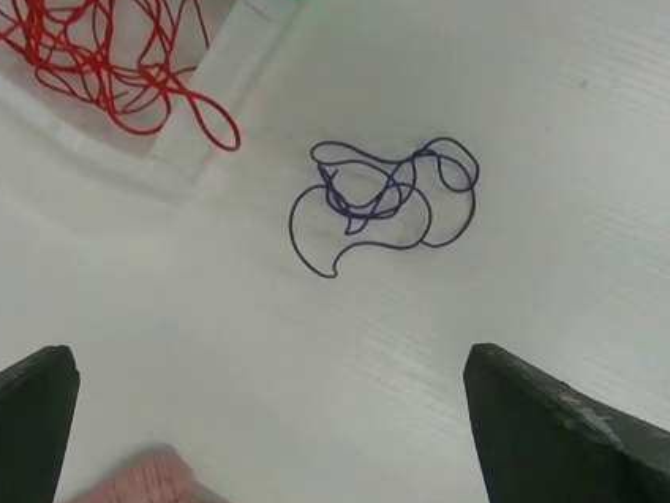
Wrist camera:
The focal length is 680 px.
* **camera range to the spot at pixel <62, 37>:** 38 cm
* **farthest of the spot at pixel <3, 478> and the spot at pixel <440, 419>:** The spot at pixel <440, 419>
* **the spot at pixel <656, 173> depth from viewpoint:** 36 cm
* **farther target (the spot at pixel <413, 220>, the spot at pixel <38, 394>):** The spot at pixel <413, 220>
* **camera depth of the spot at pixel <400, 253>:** 38 cm
